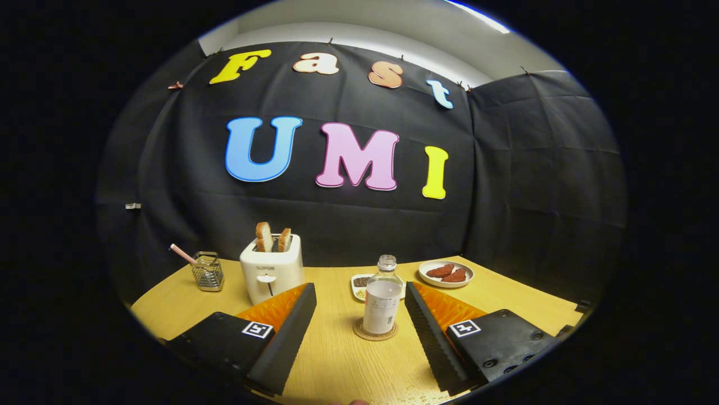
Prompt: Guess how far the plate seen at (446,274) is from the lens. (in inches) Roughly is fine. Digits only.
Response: 22

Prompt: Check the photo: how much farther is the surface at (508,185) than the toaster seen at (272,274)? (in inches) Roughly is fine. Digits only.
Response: 21

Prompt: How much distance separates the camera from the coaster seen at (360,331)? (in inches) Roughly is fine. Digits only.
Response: 11

